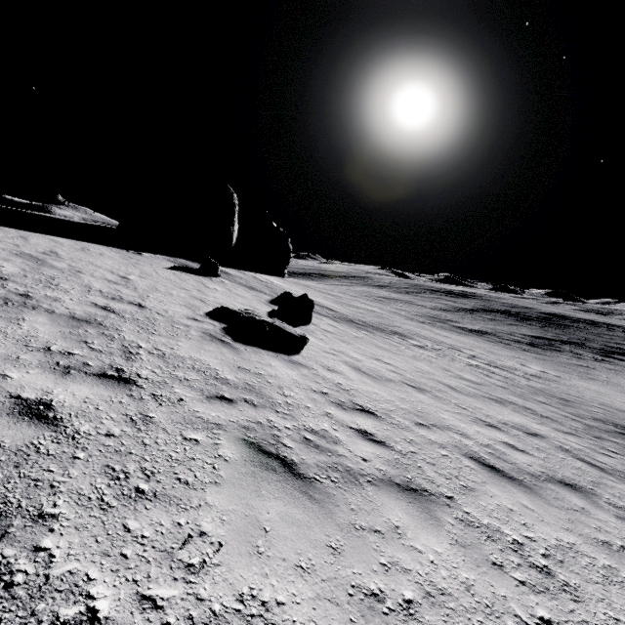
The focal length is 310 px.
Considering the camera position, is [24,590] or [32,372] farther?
[32,372]

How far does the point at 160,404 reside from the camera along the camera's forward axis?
377 centimetres

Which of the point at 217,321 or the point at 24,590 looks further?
the point at 217,321

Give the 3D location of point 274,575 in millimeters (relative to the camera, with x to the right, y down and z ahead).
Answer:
(-267, 1870, 2221)

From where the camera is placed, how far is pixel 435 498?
12.8 feet

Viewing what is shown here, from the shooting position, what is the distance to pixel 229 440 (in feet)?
11.7

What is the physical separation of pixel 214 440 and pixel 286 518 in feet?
3.90

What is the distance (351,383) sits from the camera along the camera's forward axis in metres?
7.57

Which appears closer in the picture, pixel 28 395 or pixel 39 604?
pixel 39 604

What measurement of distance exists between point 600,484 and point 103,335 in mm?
9912

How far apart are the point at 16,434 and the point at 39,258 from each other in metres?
8.60

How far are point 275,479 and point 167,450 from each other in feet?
3.67

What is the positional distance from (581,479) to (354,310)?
22.0 m

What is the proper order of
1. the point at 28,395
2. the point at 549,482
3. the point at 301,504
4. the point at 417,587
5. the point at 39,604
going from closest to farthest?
the point at 39,604 < the point at 417,587 < the point at 301,504 < the point at 28,395 < the point at 549,482

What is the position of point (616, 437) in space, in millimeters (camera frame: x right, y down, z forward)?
(10731, 4427, 11023)

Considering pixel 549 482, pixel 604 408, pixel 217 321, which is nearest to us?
pixel 549 482

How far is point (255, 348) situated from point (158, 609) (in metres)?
5.81

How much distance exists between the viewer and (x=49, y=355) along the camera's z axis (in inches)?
159

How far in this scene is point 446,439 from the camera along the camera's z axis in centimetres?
609

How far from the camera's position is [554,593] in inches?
118

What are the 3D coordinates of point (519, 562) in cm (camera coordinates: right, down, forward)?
(217, 262, 328)

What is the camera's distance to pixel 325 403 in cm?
566

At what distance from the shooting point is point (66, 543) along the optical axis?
198cm
